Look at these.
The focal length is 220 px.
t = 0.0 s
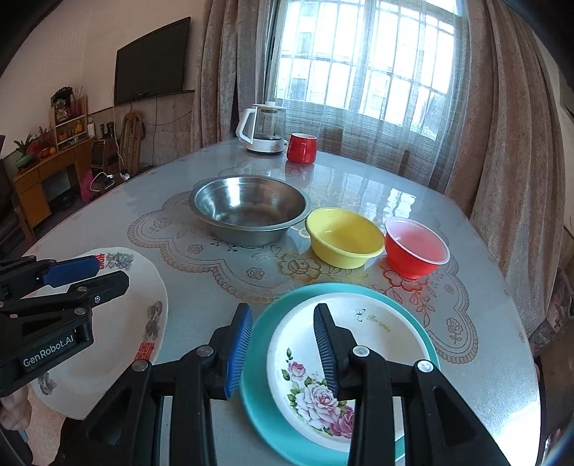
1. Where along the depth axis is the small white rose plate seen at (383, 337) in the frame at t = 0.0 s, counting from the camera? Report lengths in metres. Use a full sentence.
The camera is 0.192 m from the small white rose plate seen at (383, 337) in the frame at t = 0.0 s.
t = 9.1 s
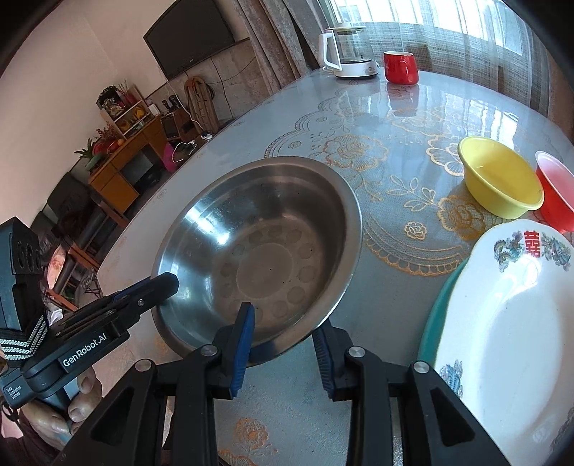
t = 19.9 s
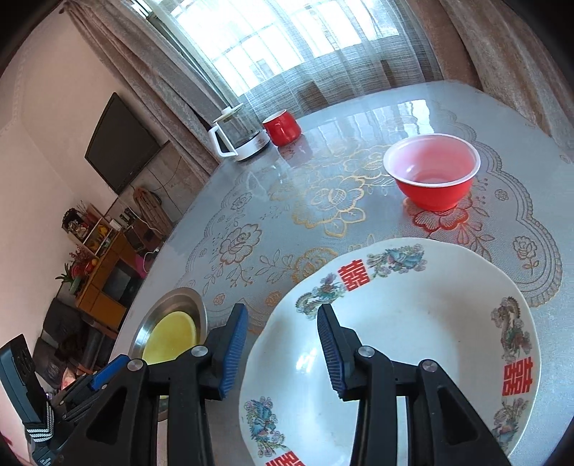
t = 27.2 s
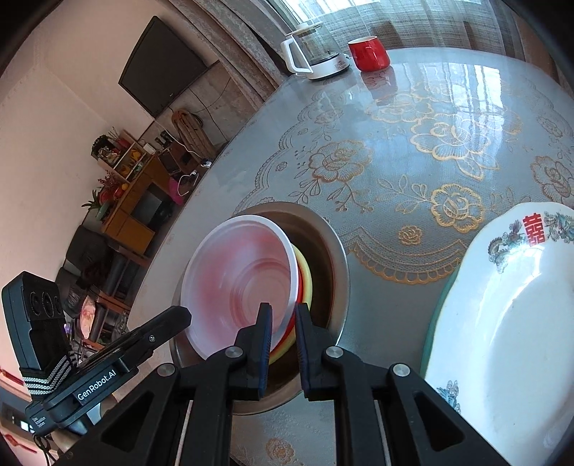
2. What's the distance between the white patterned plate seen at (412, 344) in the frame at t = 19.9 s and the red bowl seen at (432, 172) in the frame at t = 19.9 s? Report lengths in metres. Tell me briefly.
Close to 0.217 m.
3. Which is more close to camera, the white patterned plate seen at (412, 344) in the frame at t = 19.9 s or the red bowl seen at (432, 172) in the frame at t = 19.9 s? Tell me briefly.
The white patterned plate.
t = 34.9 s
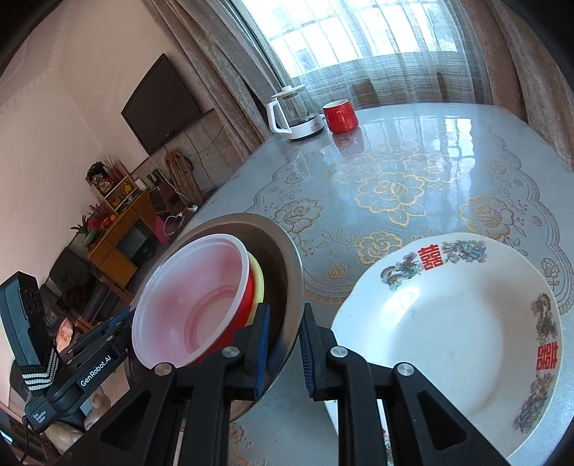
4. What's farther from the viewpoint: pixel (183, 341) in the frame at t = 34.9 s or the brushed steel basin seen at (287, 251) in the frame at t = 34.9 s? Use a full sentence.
Pixel (183, 341) in the frame at t = 34.9 s is the farther one.
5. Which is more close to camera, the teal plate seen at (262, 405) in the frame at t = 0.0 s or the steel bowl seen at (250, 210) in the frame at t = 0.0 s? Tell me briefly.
The teal plate sits closer.
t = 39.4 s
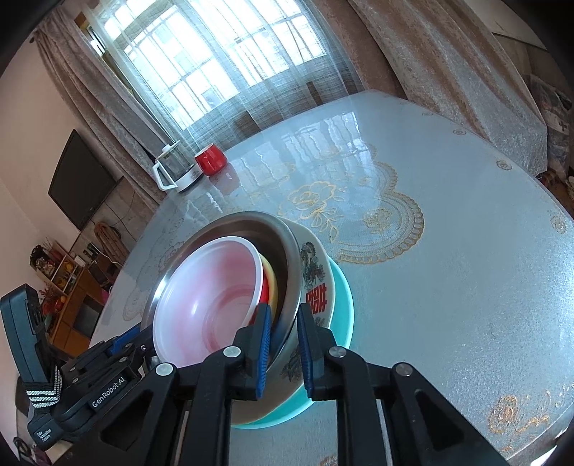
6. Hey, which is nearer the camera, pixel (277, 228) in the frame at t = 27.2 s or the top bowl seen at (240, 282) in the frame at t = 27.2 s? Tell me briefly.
Pixel (277, 228) in the frame at t = 27.2 s, I think.
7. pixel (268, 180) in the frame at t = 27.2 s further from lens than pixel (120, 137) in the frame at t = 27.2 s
No
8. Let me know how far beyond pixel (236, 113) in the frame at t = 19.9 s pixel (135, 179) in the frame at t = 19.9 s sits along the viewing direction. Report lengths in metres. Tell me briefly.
It's 0.997 m farther away.
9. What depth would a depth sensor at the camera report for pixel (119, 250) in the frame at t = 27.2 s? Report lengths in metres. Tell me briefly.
Looks like 2.036 m.
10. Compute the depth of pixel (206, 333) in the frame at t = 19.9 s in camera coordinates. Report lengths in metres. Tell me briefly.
0.188 m from the camera.
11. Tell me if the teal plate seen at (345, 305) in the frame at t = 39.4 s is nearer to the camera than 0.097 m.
No
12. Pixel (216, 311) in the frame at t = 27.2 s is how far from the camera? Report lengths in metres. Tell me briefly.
Looks like 0.190 m.
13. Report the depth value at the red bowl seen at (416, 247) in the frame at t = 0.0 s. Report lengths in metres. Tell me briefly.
About 0.324 m from the camera.
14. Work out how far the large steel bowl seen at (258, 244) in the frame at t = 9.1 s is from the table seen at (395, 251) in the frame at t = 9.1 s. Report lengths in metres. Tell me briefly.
Around 0.118 m.
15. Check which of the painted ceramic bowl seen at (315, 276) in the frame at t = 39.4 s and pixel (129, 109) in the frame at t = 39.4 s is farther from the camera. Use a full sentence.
Pixel (129, 109) in the frame at t = 39.4 s sits farther back.
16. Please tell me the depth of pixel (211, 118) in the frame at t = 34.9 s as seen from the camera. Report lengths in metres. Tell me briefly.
The depth is 1.296 m.
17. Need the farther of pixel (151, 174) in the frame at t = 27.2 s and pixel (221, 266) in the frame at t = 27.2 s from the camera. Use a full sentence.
The more distant is pixel (151, 174) in the frame at t = 27.2 s.
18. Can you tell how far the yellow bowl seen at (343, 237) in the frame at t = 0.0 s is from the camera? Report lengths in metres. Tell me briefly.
I'd estimate 0.341 m.
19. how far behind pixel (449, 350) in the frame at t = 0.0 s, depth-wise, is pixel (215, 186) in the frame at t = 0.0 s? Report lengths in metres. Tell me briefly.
0.149 m.
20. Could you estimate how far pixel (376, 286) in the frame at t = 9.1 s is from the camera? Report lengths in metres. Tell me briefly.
That's 0.158 m.
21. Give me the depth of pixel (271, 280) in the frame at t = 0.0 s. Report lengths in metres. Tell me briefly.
0.262 m.
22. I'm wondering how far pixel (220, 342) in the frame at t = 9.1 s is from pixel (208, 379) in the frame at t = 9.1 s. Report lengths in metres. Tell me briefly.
Just about 0.023 m.
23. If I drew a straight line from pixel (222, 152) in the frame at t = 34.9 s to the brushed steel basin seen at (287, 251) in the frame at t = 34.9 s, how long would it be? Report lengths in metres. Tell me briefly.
Approximately 1.626 m.
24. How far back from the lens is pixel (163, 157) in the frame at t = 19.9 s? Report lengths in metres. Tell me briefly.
It's 1.358 m away.
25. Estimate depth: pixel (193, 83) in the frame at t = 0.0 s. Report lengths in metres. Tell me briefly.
Depth: 1.056 m.
